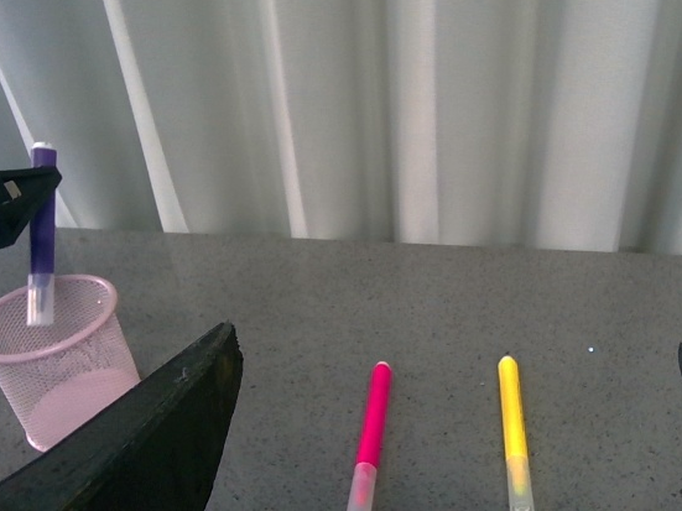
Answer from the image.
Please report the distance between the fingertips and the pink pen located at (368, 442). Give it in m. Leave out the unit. 0.314
